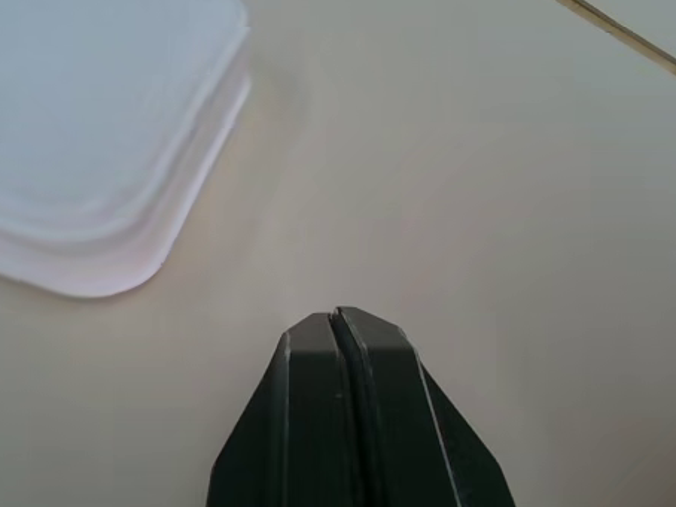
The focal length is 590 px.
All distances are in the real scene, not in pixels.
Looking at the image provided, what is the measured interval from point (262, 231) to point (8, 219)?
1.98 inches

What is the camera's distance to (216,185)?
0.133m

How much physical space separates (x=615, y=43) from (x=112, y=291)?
0.588 ft

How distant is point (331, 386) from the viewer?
67mm

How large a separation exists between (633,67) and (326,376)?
176 mm

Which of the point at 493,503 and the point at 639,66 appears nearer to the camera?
the point at 493,503

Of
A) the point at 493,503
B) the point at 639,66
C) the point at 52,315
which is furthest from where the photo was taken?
the point at 639,66

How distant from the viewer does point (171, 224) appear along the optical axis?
0.386 feet

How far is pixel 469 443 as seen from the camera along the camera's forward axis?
2.49 inches

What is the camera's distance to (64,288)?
10.8 centimetres

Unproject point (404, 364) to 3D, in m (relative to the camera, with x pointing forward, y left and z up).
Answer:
(0.070, -0.008, -0.013)

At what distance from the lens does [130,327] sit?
0.355 ft

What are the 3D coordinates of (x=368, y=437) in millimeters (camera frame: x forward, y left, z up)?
(60, -3, -19)

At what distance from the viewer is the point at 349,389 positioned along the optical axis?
0.221ft

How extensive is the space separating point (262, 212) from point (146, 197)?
0.101ft

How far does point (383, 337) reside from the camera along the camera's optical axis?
7.6cm

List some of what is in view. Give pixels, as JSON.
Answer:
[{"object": "white box", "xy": [8, 126]}]

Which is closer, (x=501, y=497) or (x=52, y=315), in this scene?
(x=501, y=497)
